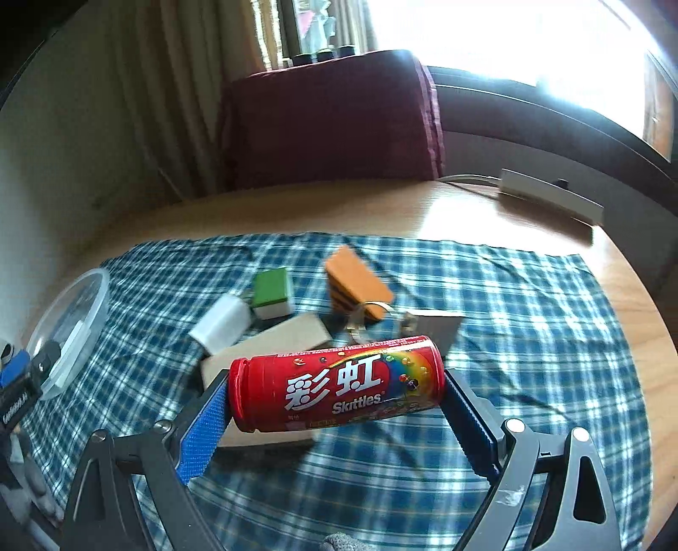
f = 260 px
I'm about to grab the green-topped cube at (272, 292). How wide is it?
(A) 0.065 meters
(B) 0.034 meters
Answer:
B
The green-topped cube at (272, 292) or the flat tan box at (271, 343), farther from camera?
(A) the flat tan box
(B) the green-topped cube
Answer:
B
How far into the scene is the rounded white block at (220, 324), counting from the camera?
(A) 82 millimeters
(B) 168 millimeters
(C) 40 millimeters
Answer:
B
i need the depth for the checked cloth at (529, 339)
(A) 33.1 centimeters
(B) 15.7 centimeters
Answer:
B
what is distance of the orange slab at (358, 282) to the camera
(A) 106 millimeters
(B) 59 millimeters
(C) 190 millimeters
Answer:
C
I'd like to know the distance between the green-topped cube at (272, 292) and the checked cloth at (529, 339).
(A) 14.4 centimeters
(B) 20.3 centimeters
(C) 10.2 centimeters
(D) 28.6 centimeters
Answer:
B
